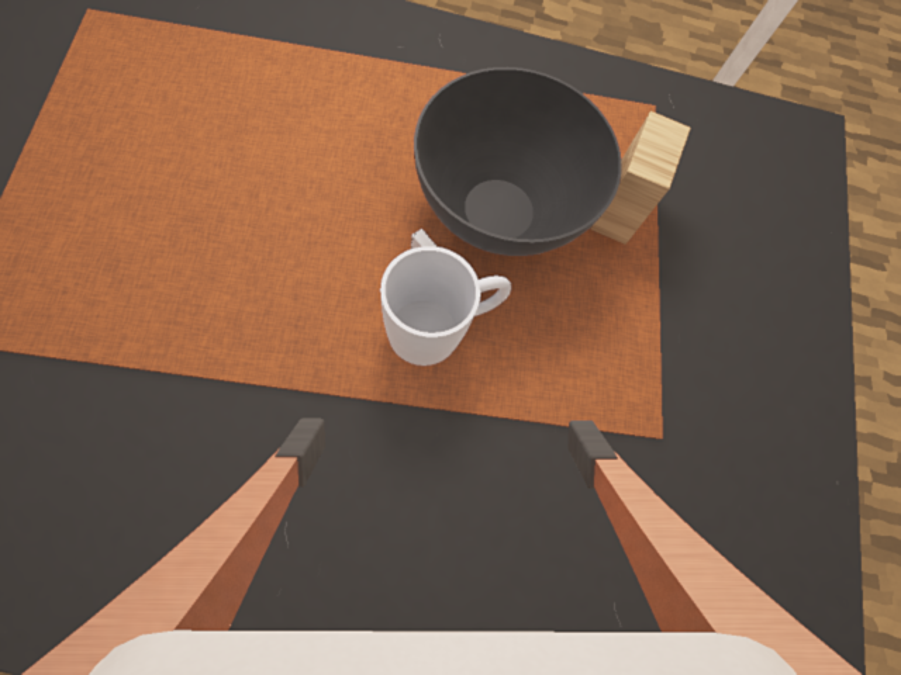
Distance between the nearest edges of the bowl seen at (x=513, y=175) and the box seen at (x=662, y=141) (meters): 0.005 m
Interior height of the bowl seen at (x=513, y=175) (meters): 0.096 m
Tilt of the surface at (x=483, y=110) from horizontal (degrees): 65 deg
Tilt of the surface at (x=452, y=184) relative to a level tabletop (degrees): 46 deg
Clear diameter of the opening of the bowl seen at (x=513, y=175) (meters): 0.181 m
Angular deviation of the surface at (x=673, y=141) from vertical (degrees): 90 deg
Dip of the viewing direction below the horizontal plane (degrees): 69 deg
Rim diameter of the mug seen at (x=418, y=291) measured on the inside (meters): 0.072 m
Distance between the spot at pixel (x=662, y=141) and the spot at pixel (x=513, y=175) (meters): 0.151 m
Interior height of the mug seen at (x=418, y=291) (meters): 0.089 m
